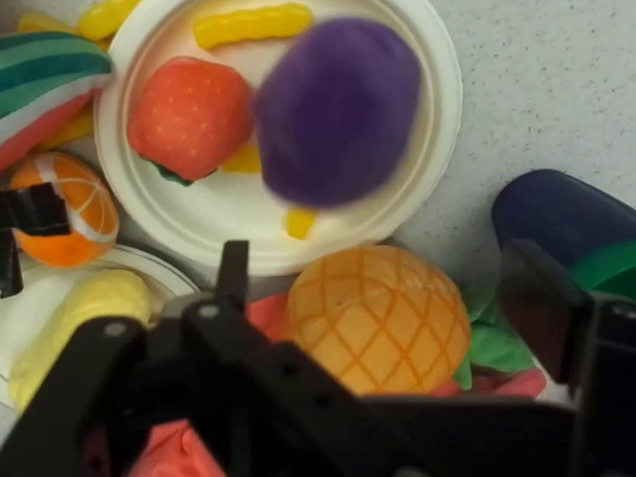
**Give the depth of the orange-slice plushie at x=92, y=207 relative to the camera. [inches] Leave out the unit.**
10.4

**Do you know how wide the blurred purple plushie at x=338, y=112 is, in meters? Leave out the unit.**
0.077

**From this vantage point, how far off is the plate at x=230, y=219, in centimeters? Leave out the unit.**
31.6

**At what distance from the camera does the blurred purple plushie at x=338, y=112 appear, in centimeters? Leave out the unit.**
24.9

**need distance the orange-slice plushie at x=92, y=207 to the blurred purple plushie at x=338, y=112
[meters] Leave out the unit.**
0.119

